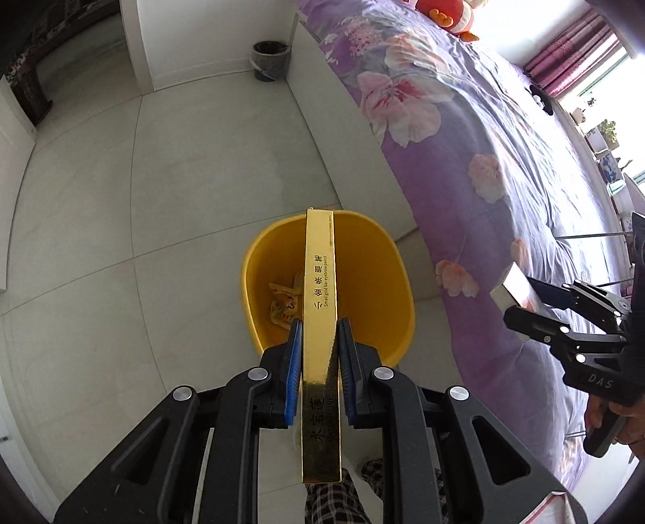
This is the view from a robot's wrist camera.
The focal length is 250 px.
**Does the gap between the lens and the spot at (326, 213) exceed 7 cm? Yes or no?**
yes

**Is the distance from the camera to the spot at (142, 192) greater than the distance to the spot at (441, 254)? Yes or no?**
yes

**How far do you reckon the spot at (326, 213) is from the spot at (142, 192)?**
75.9 cm

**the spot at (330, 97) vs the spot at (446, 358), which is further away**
the spot at (330, 97)

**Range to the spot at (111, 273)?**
53.5 cm

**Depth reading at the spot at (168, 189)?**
63.9 cm

